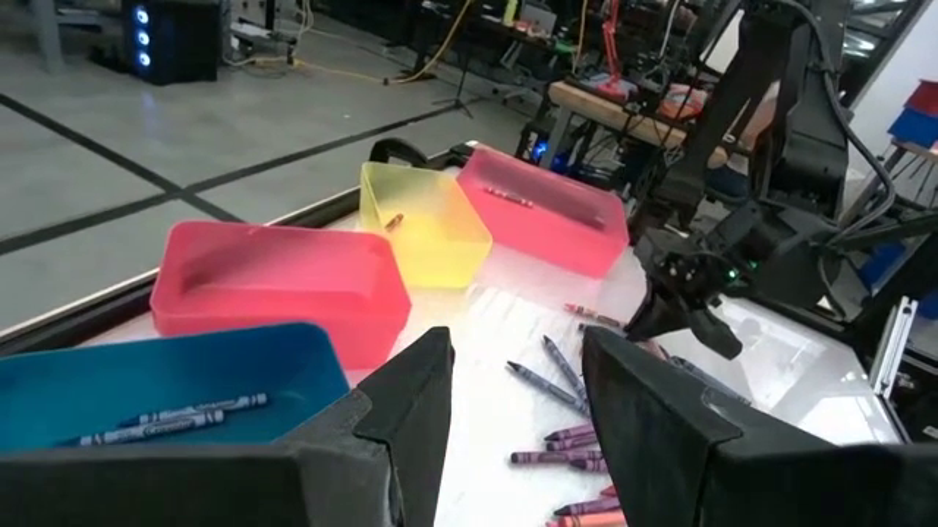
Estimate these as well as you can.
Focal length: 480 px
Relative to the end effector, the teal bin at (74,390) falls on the left.
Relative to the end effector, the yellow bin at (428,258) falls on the left.
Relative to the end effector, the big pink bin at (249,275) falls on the left.
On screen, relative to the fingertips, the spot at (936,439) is lower.
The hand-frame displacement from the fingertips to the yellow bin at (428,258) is 60 millimetres left, 111 millimetres down and 390 millimetres forward.
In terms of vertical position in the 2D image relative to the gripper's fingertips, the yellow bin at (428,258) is further up.
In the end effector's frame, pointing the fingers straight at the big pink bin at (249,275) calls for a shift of 219 millimetres left and 102 millimetres down.
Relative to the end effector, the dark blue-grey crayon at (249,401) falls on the left.
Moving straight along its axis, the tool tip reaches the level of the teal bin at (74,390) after 136 millimetres.
